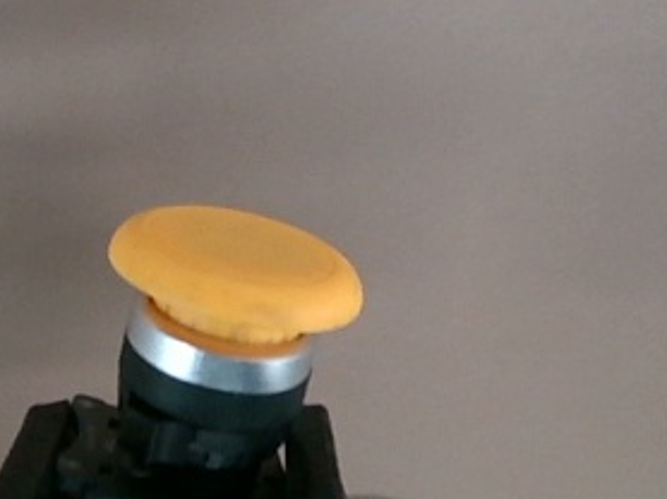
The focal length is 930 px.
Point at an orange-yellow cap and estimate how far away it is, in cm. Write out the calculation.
Position in the image: (236, 274)
Endpoints: (110, 245), (359, 307)
Size in the image = sqrt((359 - 110)^2 + (307 - 245)^2) = 257 px
True size: about 4.1 cm
Depth = focal length * true size / size in the image = 930 * 4.1 / 257 = 14.8 cm
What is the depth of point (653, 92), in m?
0.313
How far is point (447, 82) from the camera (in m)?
0.313
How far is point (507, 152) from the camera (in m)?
0.318
